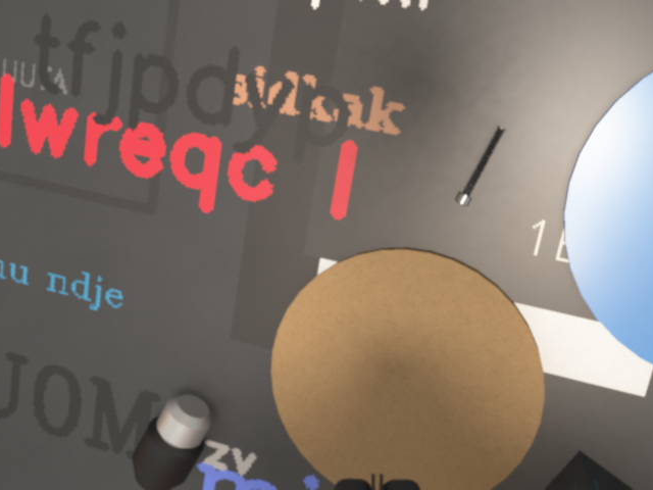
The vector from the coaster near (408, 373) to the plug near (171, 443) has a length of 3 inches.
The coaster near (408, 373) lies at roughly 9 inches from the camera.
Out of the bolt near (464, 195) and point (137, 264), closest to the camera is the bolt near (464, 195).
